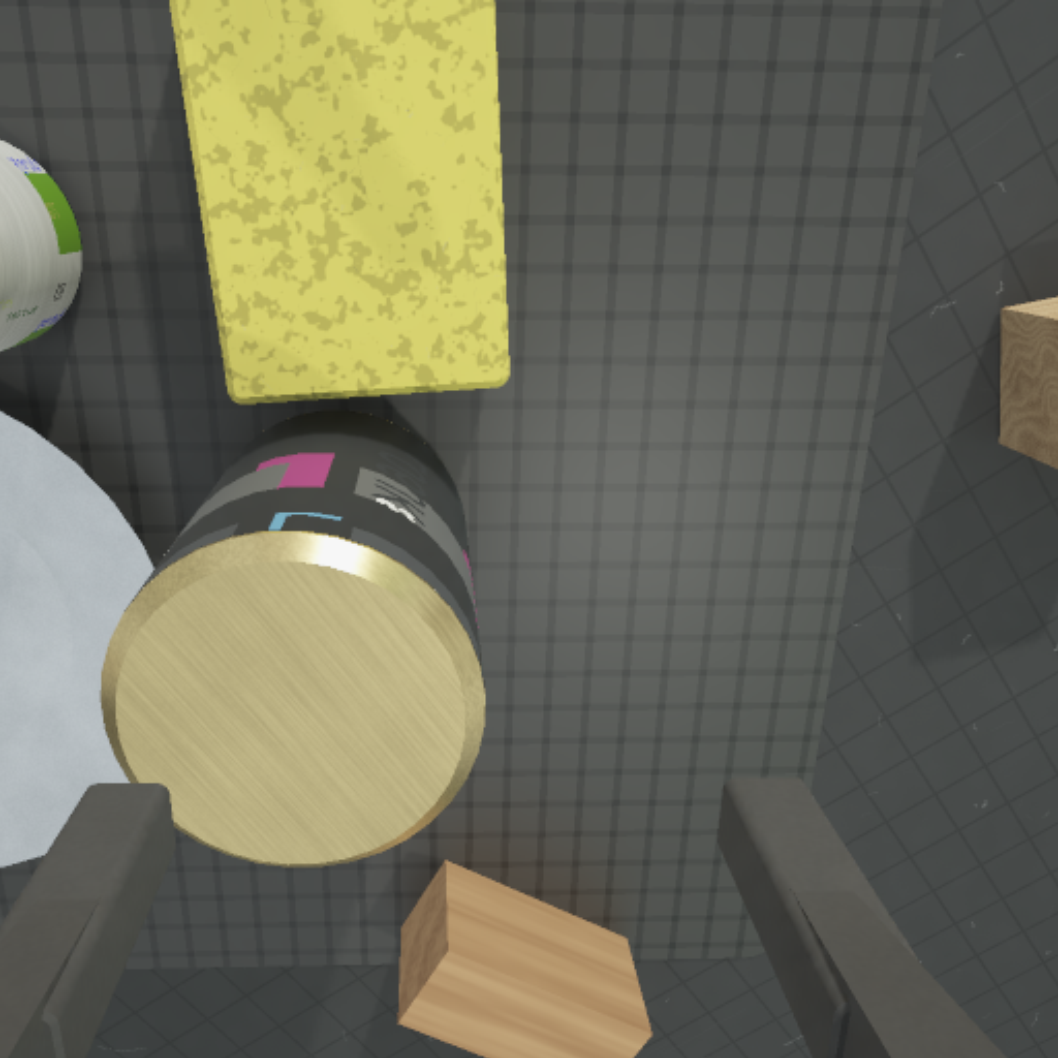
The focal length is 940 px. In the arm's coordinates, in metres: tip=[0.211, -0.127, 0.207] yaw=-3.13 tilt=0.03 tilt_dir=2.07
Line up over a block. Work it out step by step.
Block: pixel (519, 982)
Going straight down, the gripper lands at: (435, 448)
Offset right in the picture ≈ 0.024 m
Offset up in the picture ≈ -0.159 m
Picture right, in the arm's axes = (cos(yaw), sin(yaw)) = (cos(-3.13), sin(-3.13)) = (-1.000, -0.012)
Picture up, in the arm's axes = (-sin(yaw), cos(yaw)) = (0.012, -1.000)
Move = offset right * picture right + offset up * picture up = 0.024 * (-1.000, -0.012) + (-0.159) * (0.012, -1.000) = (-0.026, 0.159) m
Goal = tip + move = (0.211, -0.127) + (-0.026, 0.159) = (0.185, 0.032) m
Length of the move = sqrt((-0.026)^2 + 0.159^2) = 0.161 m
Lined up to begin with (within 0.02 m)? 0.161 >= 0.02, so no
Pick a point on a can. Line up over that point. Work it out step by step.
Can: pixel (306, 649)
Going straight down, the gripper lands at: (435, 448)
Offset right in the picture ≈ -0.025 m
Offset up in the picture ≈ -0.010 m
Picture right, in the arm's axes = (cos(yaw), sin(yaw)) = (cos(-3.13), sin(-3.13)) = (-1.000, -0.012)
Picture up, in the arm's axes = (-sin(yaw), cos(yaw)) = (0.012, -1.000)
Move = offset right * picture right + offset up * picture up = -0.025 * (-1.000, -0.012) + (-0.010) * (0.012, -1.000) = (0.025, 0.010) m
Goal = tip + move = (0.211, -0.127) + (0.025, 0.010) = (0.236, -0.117) m
Length of the move = sqrt(0.025^2 + 0.010^2) = 0.027 m
Lined up to begin with (within 0.02 m)? 0.027 >= 0.02, so no
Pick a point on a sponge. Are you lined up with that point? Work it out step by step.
Sponge: pixel (348, 193)
Going straight down, the gripper lands at: (435, 448)
Offset right in the picture ≈ -0.019 m
Offset up in the picture ≈ 0.069 m
Picture right, in the arm's axes = (cos(yaw), sin(yaw)) = (cos(-3.13), sin(-3.13)) = (-1.000, -0.012)
Picture up, in the arm's axes = (-sin(yaw), cos(yaw)) = (0.012, -1.000)
Move = offset right * picture right + offset up * picture up = -0.019 * (-1.000, -0.012) + 0.069 * (0.012, -1.000) = (0.020, -0.069) m
Goal = tip + move = (0.211, -0.127) + (0.020, -0.069) = (0.231, -0.196) m
Length of the move = sqrt(0.020^2 + (-0.069)^2) = 0.072 m
Lined up (within 0.02 m)? 0.072 >= 0.02, so no
